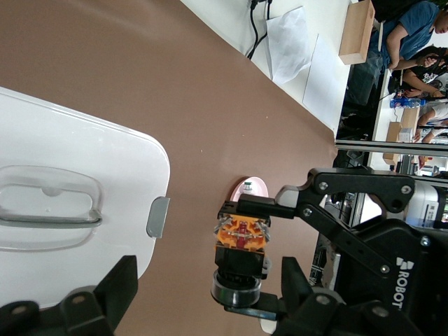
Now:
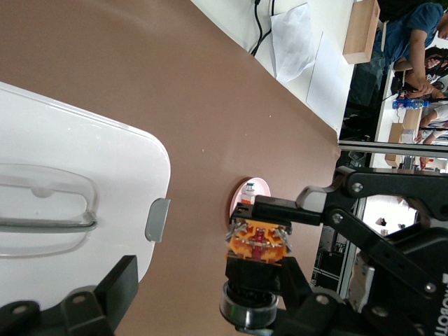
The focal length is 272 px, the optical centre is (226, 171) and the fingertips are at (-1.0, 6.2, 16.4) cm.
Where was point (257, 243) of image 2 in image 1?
[241, 234]
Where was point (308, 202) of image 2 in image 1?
[283, 199]
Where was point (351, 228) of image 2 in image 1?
[318, 220]
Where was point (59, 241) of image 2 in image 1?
[68, 236]
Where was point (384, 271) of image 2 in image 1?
[348, 257]
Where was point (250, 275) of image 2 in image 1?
[236, 262]
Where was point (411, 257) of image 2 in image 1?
[370, 244]
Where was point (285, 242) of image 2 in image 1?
[265, 233]
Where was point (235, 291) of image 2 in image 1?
[223, 276]
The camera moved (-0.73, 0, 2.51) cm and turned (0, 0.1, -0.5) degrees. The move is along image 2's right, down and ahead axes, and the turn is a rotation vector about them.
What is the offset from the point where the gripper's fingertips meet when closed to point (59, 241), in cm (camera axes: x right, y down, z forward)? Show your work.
Same point in image 1: (68, 236)
Lens distortion: small
Without the rotation = (68, 236) rotated by (0, -0.1, 0.5) degrees = (67, 235)
Parallax in x = 67 - 59 = 8 px, too small to triangulate
Depth ≈ 30.1 cm
Right of the camera = (x - centre x) × depth / focal length = (59 - 226) × 30.1 / 272 = -18.5 cm
Down from the camera = (y - centre y) × depth / focal length = (241 - 171) × 30.1 / 272 = 7.7 cm
Offset = (right, down, depth) - fingertips = (-18.5, 7.7, 30.1) - (-1.0, 6.2, 16.4) = (-17.5, 1.5, 13.7) cm
Between the fingers? no
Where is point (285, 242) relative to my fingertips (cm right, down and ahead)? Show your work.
Same point in image 1: (265, 233)
Lens distortion: small, but the point shifts too little to triangulate reliably
Depth ≈ 16.6 cm
Right of the camera = (x - centre x) × depth / focal length = (285 - 226) × 16.6 / 272 = 3.6 cm
Down from the camera = (y - centre y) × depth / focal length = (242 - 171) × 16.6 / 272 = 4.3 cm
Offset = (right, down, depth) - fingertips = (3.6, 4.3, 16.6) - (-1.0, 6.2, 16.4) = (4.6, -1.9, 0.2) cm
Between the fingers? maybe
